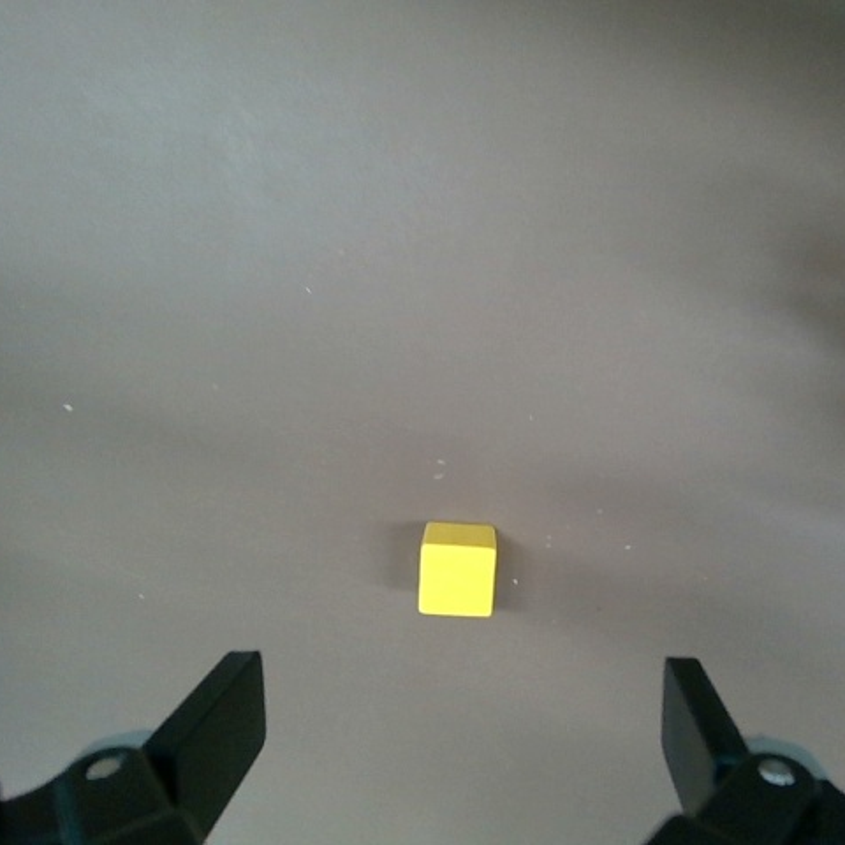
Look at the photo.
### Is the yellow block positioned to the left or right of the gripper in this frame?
Left

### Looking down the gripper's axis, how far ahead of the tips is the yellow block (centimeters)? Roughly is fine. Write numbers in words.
Twenty-nine centimetres

